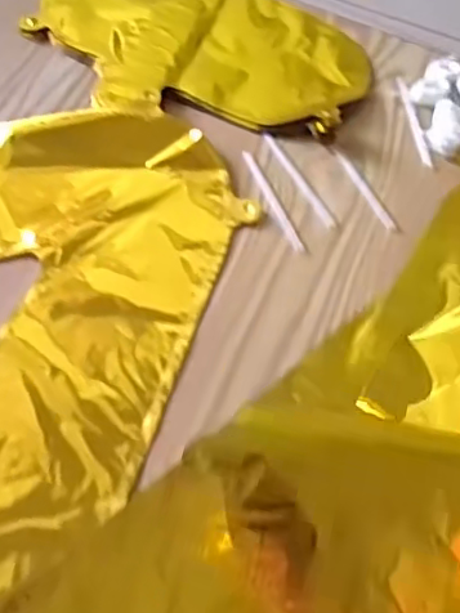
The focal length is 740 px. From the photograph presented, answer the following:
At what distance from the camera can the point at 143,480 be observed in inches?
14.54

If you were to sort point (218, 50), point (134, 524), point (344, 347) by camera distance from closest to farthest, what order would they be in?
point (134, 524) → point (344, 347) → point (218, 50)

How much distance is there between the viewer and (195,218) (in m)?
0.44

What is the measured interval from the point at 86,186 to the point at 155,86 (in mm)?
93

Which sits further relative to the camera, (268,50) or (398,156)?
(268,50)

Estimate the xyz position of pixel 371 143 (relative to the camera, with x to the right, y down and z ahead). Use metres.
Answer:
(0.093, -0.107, 0.473)

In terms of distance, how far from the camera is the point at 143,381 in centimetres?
39.4

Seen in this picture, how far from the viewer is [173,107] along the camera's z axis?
1.574 feet

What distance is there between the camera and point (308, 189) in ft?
1.49

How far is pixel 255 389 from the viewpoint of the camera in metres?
0.39

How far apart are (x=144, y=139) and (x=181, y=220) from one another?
67 mm

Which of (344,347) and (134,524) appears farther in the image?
(344,347)

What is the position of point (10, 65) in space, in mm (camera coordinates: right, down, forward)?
(-156, -172, 518)

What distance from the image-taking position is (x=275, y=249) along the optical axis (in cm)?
43.3

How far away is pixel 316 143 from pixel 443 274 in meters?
0.13

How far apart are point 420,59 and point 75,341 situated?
0.31m

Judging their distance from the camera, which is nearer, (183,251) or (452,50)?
(183,251)

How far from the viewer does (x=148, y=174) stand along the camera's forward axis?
0.46 metres

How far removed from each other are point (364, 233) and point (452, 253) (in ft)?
0.18

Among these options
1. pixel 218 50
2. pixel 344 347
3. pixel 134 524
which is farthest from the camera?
pixel 218 50

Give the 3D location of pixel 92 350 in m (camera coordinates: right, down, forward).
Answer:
(-0.074, 0.023, 0.404)

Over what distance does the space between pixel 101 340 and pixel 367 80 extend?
25.7 cm

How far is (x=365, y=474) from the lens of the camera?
32.4 centimetres
